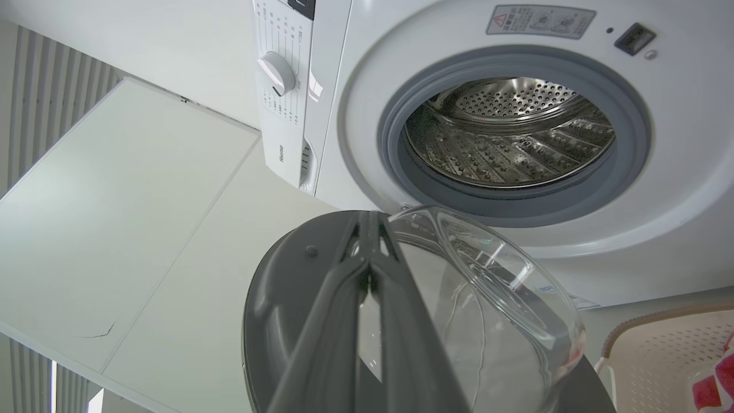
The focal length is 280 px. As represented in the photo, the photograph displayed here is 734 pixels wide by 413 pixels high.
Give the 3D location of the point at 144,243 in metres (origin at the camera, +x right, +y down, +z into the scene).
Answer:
(-0.808, 0.143, 1.043)

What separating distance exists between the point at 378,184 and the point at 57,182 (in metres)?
1.320

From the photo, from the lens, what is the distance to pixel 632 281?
1.686ft

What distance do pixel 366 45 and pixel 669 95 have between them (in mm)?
301

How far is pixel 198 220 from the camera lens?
109.2 cm

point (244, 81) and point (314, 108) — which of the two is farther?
point (244, 81)

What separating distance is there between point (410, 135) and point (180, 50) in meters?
0.979

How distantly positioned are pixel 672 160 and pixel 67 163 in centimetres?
172.6

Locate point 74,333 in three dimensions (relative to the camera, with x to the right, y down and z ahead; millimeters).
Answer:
(-966, 432, 913)

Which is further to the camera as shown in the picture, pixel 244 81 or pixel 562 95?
pixel 244 81

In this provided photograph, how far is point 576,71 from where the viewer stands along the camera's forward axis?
270 mm

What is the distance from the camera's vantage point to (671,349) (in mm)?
449

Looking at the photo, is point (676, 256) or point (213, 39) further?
point (213, 39)

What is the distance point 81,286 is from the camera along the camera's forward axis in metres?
0.968

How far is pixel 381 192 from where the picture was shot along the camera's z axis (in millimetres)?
572

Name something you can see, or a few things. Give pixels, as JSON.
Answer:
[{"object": "door", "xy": [276, 304]}]

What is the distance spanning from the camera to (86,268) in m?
0.990

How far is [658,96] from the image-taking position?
0.262 metres
